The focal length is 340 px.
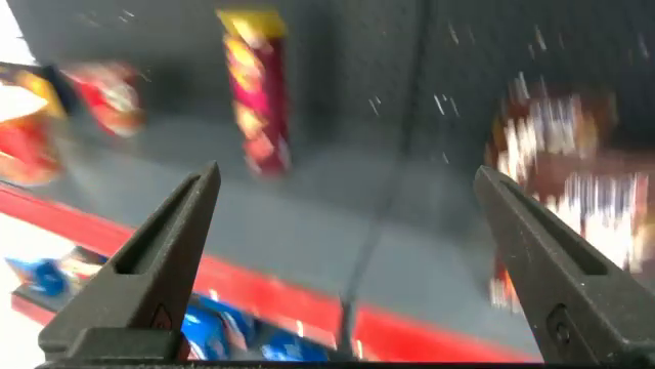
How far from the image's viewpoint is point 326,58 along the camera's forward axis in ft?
1.619

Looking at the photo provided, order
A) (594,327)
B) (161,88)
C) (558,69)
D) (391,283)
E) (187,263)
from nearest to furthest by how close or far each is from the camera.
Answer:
(594,327), (187,263), (391,283), (558,69), (161,88)

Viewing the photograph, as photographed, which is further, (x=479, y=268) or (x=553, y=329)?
(x=479, y=268)

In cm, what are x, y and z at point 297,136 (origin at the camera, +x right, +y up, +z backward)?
(-4.6, 7.7, -54.3)

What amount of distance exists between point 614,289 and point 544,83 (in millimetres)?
419

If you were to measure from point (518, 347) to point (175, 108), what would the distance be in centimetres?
63.8

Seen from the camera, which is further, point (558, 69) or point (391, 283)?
point (558, 69)

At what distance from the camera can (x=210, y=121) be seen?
1.941 ft

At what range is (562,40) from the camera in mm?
377

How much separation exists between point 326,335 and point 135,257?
270mm

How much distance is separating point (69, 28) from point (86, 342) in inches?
33.03

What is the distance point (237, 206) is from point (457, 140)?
1.052ft

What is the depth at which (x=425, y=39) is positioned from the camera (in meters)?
0.428

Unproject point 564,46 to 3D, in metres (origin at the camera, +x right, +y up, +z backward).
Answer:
(0.275, 0.158, -0.379)

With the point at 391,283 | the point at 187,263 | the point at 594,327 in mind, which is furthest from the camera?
the point at 391,283

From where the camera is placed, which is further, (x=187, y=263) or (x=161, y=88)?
(x=161, y=88)

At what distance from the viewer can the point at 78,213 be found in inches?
16.04

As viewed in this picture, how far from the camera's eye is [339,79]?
0.504 meters

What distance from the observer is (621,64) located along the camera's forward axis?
369 mm

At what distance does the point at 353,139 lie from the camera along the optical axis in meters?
0.531

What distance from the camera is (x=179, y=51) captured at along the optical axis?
0.590 meters

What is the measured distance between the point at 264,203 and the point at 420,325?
0.225 m

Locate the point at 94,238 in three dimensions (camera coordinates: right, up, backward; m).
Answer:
(-0.281, -0.066, -0.403)
